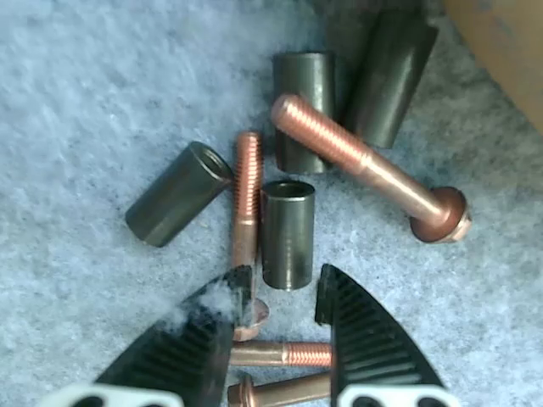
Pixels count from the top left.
The 3D distance between the longer bolt at 366,164 and point 372,270 comes to 5 cm.
Along the camera's viewing axis, the longer bolt at 366,164 is 11 cm out.
Relative to the camera, point 503,220 sits at a depth of 14 cm.
The z-distance from the camera to point 408,381 is 8 cm.
Between point 401,126 and point 429,281, the more distant from the lens is point 429,281.
Depth-wise, point 460,381 exceeds point 132,170 by 3 cm.
From the viewpoint of this photo, point 372,270 is 15 cm away.
Measured in 3D, the distance from point 460,381 to point 408,381 is 11 cm.
